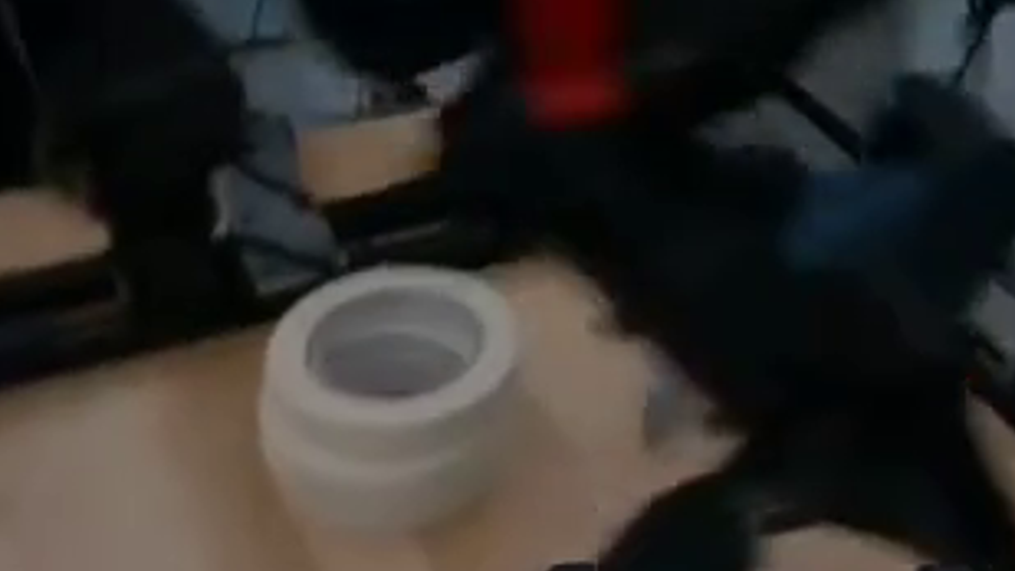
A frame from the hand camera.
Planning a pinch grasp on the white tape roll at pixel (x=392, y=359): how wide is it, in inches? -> 4.2 in
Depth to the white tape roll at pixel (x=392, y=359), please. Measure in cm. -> 52.0 cm
